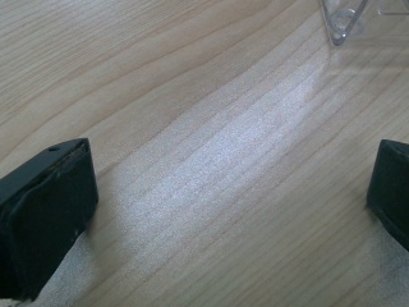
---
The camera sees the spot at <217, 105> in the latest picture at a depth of 11.1 centimeters.
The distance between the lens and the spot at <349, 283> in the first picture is 8.6 centimeters.
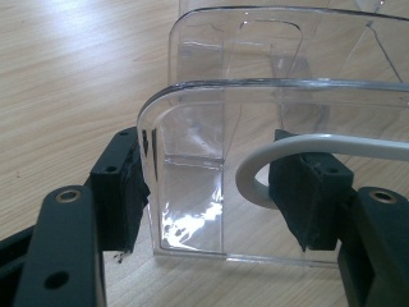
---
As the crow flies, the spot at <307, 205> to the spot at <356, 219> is 1.5 centimeters.
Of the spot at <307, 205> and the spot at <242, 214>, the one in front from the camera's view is the spot at <307, 205>.
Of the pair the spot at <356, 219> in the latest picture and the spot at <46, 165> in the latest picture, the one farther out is the spot at <46, 165> in the latest picture.
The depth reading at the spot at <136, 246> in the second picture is 18.3 centimeters.
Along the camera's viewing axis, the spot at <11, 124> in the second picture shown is 23.0 centimeters out.
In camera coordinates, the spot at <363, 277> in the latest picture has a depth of 6.9 centimeters.
